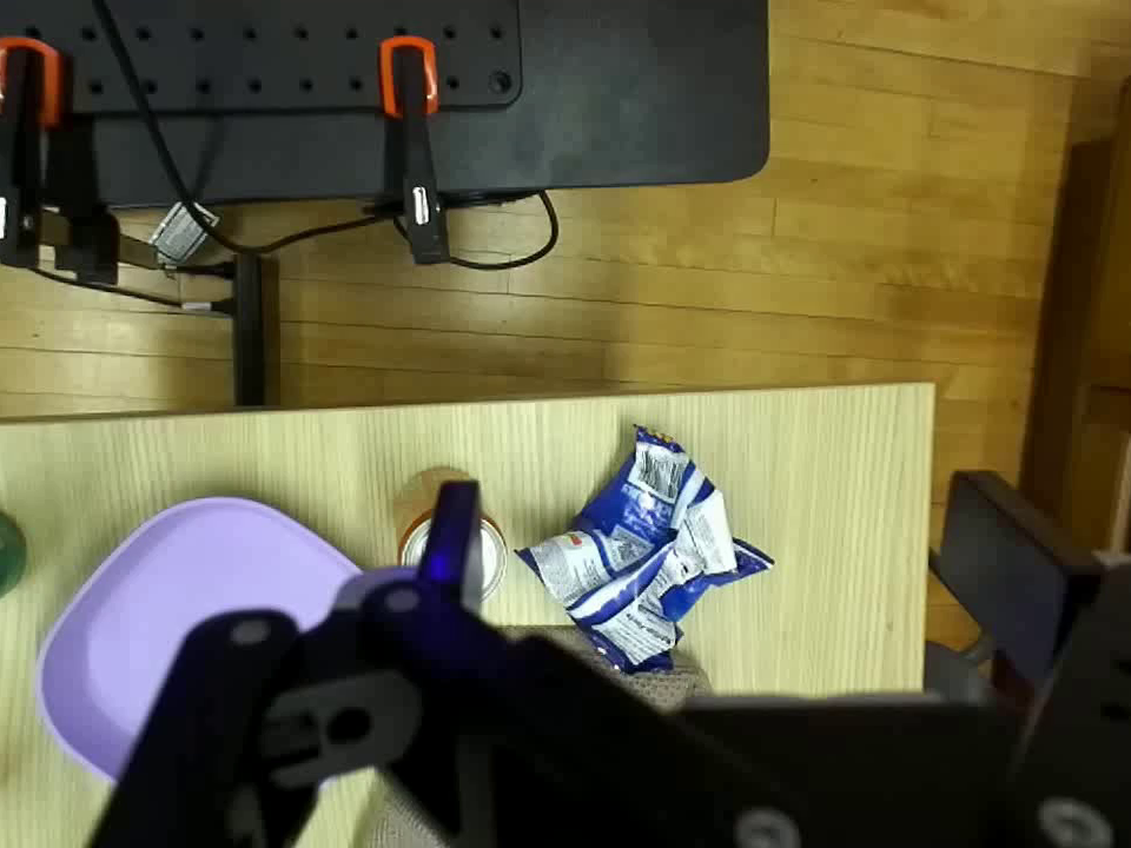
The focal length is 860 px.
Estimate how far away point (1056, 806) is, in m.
0.070
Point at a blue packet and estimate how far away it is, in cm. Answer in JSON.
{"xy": [656, 554], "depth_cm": 50.3}
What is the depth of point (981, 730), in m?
0.088
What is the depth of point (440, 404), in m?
0.535
